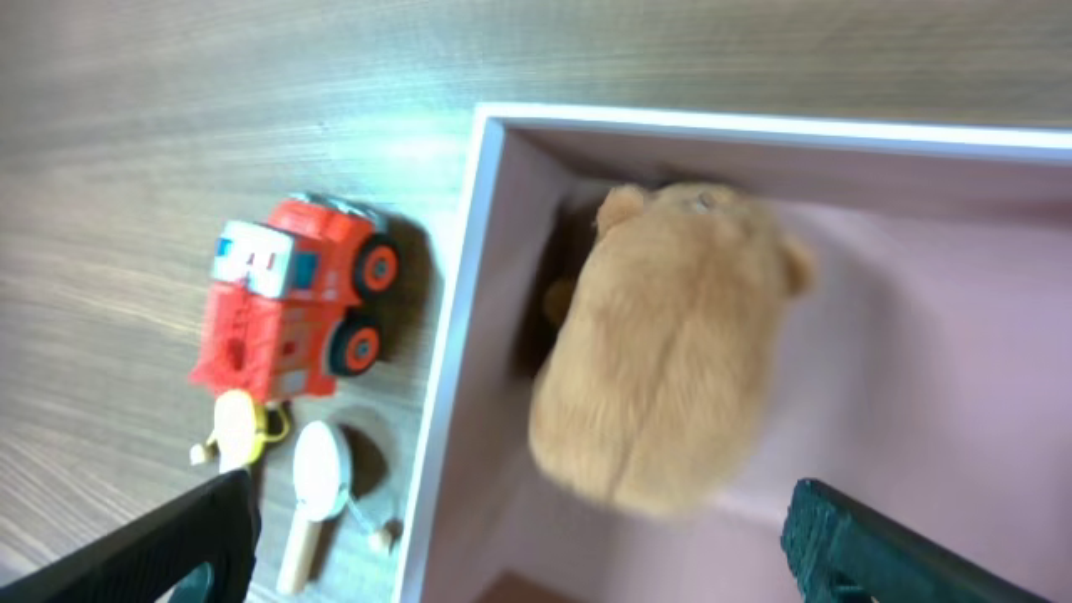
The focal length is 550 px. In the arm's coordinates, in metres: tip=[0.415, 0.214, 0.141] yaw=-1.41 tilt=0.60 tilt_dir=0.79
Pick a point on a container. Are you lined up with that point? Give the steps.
Container: at (922, 416)
Going straight down, the gripper lands at: (623, 427)
Error right in the image: about 0.094 m
Error up in the image: about -0.002 m
Image right, in the arm's axes = (cos(yaw), sin(yaw)) = (cos(-1.41), sin(-1.41)) = (0.160, -0.987)
Image up, in the arm's axes = (-sin(yaw), cos(yaw)) = (0.987, 0.160)
Move = error right * image right + error up * image up = 0.094 * (0.160, -0.987) + (-0.002) * (0.987, 0.160) = (0.013, -0.093) m
New position = tip + move = (0.415, 0.214) + (0.013, -0.093) = (0.428, 0.121) m
Length of the move = sqrt(0.013^2 + (-0.093)^2) = 0.094 m
Lined up (within 0.02 m)? 0.094 >= 0.02, so no
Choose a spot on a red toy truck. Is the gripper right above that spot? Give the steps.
Red toy truck: at (304, 267)
Going straight down, the gripper lands at: (623, 427)
Error right in the image: about -0.151 m
Error up in the image: about 0.056 m
Image right, in the arm's axes = (cos(yaw), sin(yaw)) = (cos(-1.41), sin(-1.41)) = (0.160, -0.987)
Image up, in the arm's axes = (-sin(yaw), cos(yaw)) = (0.987, 0.160)
Move = error right * image right + error up * image up = -0.151 * (0.160, -0.987) + 0.056 * (0.987, 0.160) = (0.031, 0.158) m
New position = tip + move = (0.415, 0.214) + (0.031, 0.158) = (0.446, 0.372) m
Length of the move = sqrt(0.031^2 + 0.158^2) = 0.161 m
Lined up (within 0.02 m)? 0.161 >= 0.02, so no
